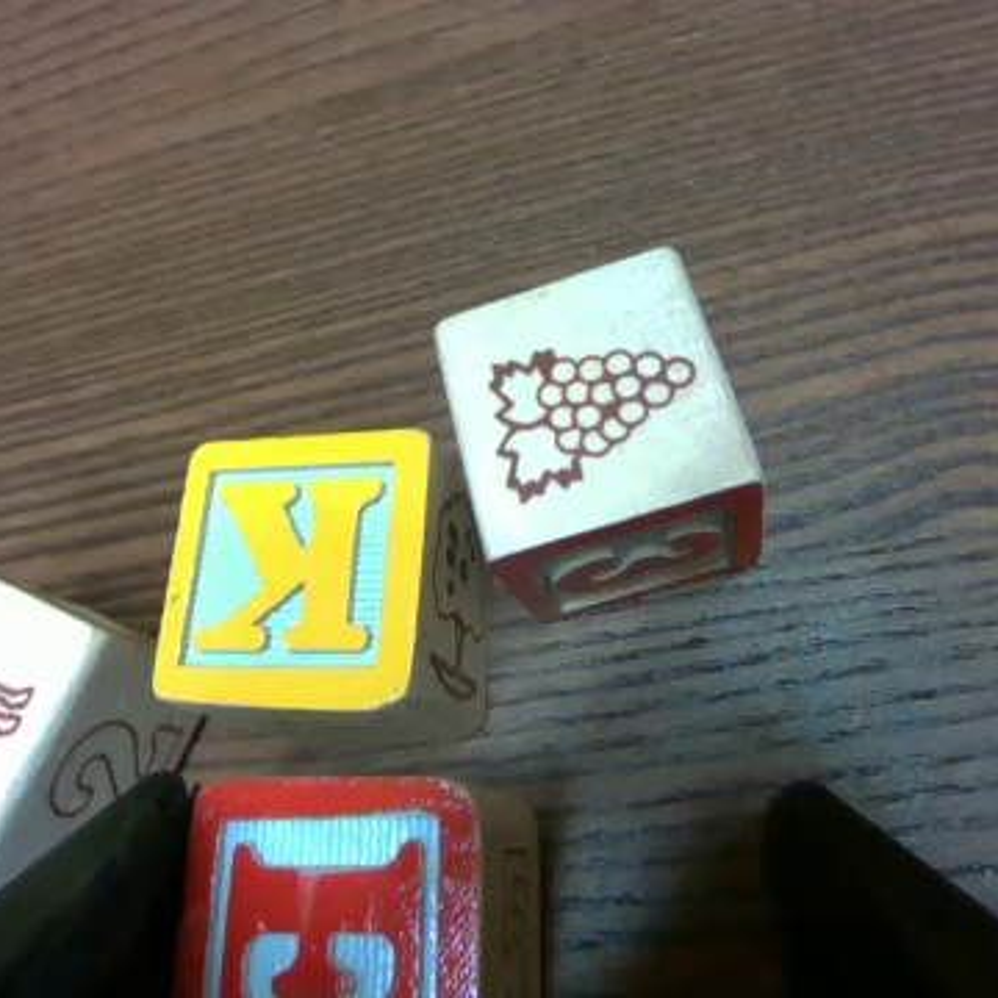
If the red-faced cube at (611, 461) stays put and the yellow cube at (328, 591) is nudged so they touch, which way is the yellow cube at (328, 591) nudged, right or left, as the camera sees it? Answer: right
Would pushing the yellow cube at (328, 591) to the left, as seen from the camera, move it toward the red-faced cube at (611, 461)? Answer: no
